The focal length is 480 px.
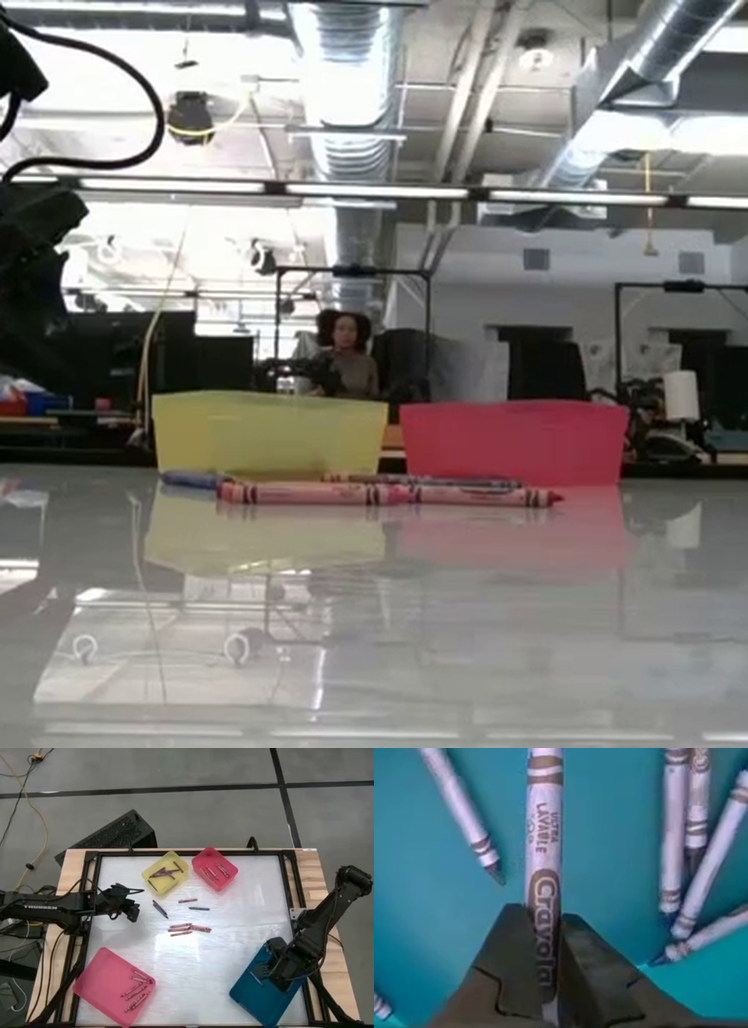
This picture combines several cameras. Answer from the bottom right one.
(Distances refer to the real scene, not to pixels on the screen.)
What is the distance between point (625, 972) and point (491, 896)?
0.144 meters

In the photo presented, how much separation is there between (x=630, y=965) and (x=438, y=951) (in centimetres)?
16.9

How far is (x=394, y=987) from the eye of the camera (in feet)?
0.799

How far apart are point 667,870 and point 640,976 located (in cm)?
12.9

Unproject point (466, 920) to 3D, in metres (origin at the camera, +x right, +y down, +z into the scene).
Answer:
(-0.044, 0.015, 0.222)

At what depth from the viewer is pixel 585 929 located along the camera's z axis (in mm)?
95

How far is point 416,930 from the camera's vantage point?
0.226 meters

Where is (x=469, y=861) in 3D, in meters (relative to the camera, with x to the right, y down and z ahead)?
(-0.040, -0.012, 0.206)

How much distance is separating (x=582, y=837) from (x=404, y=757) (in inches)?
3.12

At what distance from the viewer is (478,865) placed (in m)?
0.207

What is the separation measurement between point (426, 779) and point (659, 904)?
111mm

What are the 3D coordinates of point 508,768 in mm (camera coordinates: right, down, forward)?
(-21, -47, 185)

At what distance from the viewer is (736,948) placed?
224 mm

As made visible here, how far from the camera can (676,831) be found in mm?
191

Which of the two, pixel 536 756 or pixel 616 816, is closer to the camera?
pixel 536 756

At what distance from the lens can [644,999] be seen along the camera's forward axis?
6.9 centimetres

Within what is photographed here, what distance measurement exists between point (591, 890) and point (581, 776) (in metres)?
0.051

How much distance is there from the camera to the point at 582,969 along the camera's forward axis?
7.8 cm

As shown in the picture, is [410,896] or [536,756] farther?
[410,896]

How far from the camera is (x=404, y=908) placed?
0.722ft

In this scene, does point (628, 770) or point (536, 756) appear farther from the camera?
point (628, 770)
